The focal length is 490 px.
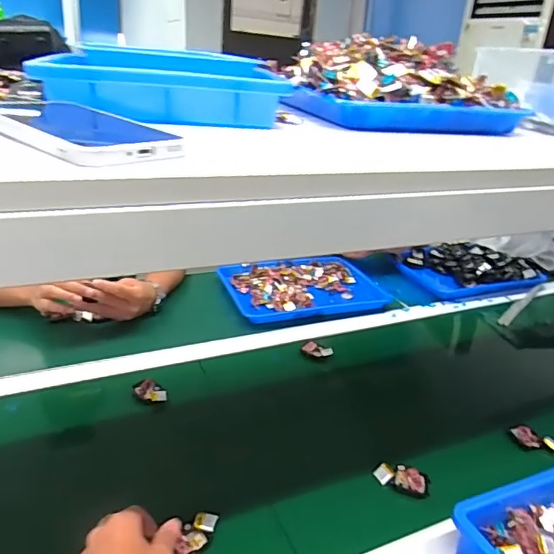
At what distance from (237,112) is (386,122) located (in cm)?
15.1

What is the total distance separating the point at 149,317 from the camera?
944mm

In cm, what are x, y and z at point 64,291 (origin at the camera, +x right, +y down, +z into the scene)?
(-33.9, 2.3, 77.4)

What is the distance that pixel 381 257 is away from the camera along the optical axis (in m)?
1.19

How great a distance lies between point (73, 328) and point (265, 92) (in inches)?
25.39

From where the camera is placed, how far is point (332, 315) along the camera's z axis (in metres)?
0.96

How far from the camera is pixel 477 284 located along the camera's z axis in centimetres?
112.5

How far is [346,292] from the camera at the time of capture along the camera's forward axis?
1067 millimetres

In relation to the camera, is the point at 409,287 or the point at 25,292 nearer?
the point at 25,292

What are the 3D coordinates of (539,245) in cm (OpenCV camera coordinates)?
(67.6, -8.0, 125.0)

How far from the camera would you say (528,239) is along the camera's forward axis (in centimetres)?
127.4

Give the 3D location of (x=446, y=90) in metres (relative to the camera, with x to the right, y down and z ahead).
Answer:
(0.183, -0.201, 0.523)

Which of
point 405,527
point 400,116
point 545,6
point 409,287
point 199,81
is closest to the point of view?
point 199,81

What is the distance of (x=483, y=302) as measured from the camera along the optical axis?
3.563ft

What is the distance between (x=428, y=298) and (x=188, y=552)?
0.76m

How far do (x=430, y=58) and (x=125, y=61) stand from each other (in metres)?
0.31

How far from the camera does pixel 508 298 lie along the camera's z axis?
110.2cm

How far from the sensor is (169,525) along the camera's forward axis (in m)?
0.49

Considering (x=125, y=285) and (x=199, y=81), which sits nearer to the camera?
(x=199, y=81)

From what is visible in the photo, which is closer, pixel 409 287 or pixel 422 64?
pixel 422 64

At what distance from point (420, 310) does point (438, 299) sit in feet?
0.25

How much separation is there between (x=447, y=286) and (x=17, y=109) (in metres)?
0.98

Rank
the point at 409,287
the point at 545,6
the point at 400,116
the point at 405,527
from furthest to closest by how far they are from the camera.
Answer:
the point at 545,6 > the point at 409,287 > the point at 405,527 > the point at 400,116
